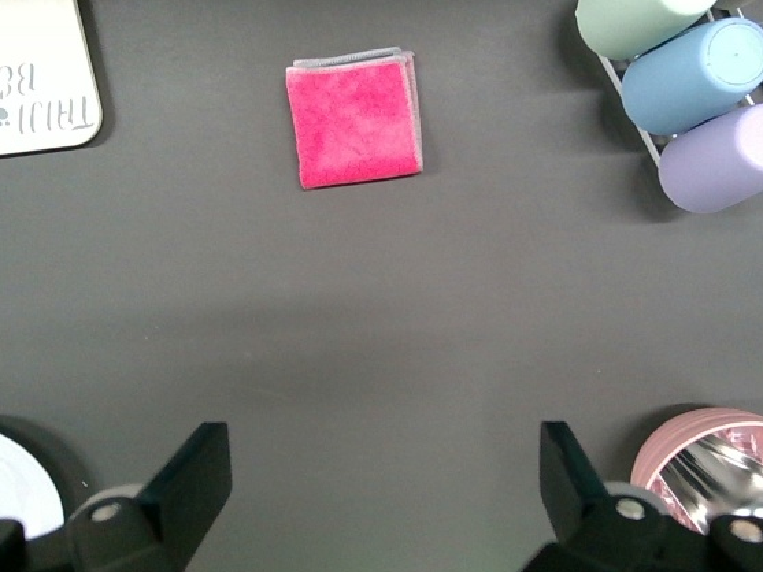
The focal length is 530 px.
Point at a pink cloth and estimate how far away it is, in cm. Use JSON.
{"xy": [358, 122], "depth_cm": 51.2}
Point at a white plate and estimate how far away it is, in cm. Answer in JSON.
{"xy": [2, 478], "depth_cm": 58.3}
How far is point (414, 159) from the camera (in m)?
0.520
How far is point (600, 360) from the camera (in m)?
0.571
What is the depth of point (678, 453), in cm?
54.1
